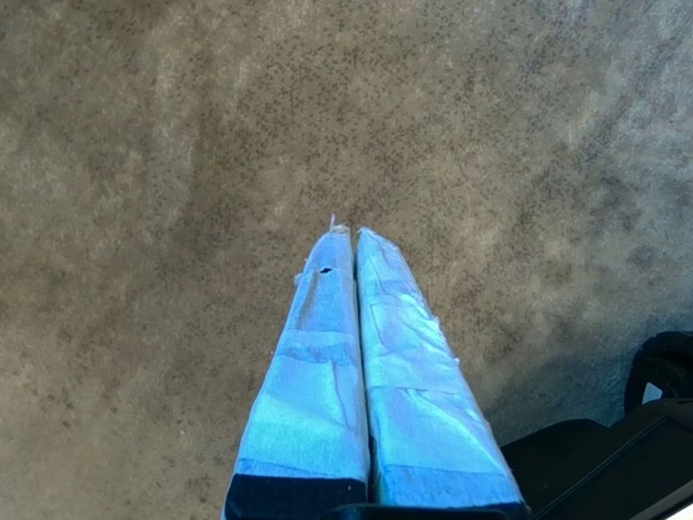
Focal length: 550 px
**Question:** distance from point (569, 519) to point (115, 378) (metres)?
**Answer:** 0.405 m

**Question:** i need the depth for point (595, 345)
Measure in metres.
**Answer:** 0.543 m

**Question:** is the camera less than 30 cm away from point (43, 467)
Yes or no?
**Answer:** no

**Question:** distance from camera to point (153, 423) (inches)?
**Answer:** 20.6 in

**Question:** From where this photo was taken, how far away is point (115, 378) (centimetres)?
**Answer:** 51.1 cm

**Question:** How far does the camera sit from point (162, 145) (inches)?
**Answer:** 18.7 in

